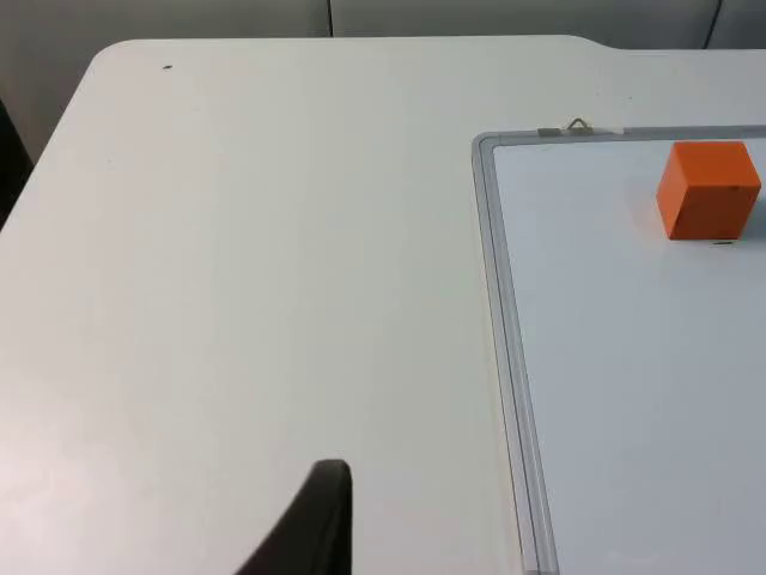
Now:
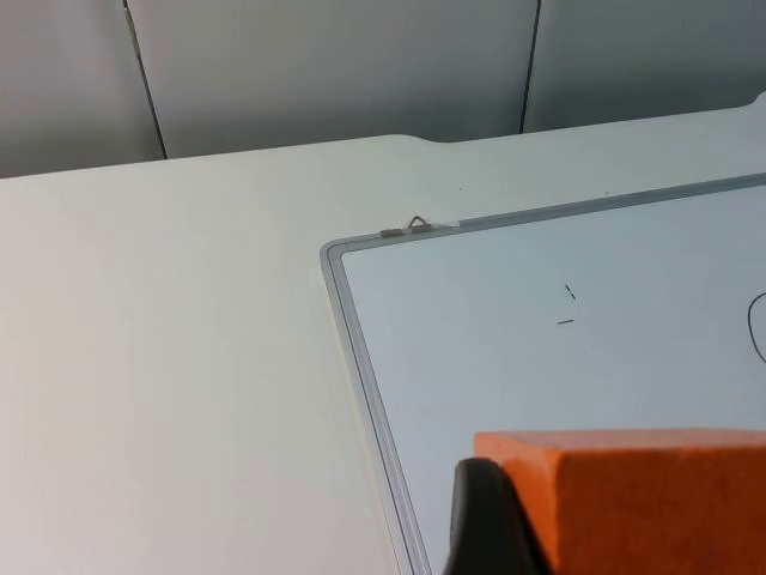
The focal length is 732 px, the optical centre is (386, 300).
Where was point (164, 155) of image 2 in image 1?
[330, 35]
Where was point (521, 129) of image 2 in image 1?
[705, 46]
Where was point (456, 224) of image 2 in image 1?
[620, 131]
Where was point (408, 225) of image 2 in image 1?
[568, 126]
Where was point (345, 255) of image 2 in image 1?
[497, 149]
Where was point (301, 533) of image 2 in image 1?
[420, 401]
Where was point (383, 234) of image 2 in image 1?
[540, 132]
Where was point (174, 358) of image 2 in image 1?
[319, 226]
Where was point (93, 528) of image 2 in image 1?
[233, 363]
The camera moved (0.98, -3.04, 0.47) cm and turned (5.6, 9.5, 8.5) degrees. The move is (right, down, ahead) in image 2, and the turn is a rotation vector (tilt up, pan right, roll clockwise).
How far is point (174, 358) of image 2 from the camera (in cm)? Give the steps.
In image 1: (319, 226)
Lens distortion: small
Corrected for the turn = (319, 226) rotated by (-5.6, -9.5, -8.5) degrees = (189, 317)
Parallax in y = 317 − 358 = -41 px
Pixels from centre = 317 − 300 = 17 px
Depth = (focal length × move down − pixels from centre × move ahead) ÷ parallax = (732 × (-3.04) − 17 × 0.47) ÷ (-41) = (-2225.28 − 7.99) ÷ (-41) = -2233.27 ÷ (-41) = 54.5 cm
